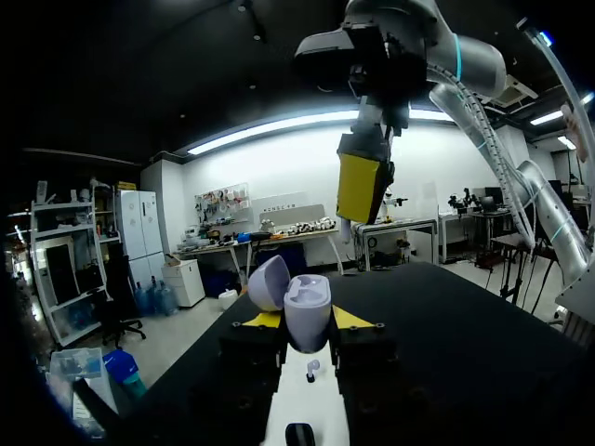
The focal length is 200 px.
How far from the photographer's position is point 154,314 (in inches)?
77.14

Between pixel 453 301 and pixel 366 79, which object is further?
pixel 453 301

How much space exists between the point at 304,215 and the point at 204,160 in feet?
7.555

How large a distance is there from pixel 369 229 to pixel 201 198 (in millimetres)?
3037

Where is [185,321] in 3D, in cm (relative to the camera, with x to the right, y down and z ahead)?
(-152.3, 105.7, 184.9)

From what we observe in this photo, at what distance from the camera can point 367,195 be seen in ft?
0.329

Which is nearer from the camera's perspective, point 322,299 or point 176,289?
point 322,299

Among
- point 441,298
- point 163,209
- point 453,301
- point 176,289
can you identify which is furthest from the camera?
point 163,209

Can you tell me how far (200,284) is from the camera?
2531mm

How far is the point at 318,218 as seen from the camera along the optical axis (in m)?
3.064

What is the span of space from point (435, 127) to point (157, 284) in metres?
5.353

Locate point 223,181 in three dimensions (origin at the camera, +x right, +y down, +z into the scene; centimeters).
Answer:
(-159.4, -95.2, 323.6)

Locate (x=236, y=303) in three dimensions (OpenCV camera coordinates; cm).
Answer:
(-23.4, 21.8, 55.7)

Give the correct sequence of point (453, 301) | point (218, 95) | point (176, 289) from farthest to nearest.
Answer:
1. point (218, 95)
2. point (176, 289)
3. point (453, 301)

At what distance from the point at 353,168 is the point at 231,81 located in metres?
3.339

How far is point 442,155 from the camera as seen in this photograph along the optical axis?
2831 millimetres

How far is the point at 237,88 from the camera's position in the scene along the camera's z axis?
2355 millimetres

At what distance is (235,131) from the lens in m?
2.644

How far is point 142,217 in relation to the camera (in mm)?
2321

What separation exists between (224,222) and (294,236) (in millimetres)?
1461

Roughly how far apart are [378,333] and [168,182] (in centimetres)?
406.3

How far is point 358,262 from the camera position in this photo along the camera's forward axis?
2.948 m

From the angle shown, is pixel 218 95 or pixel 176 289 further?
pixel 218 95
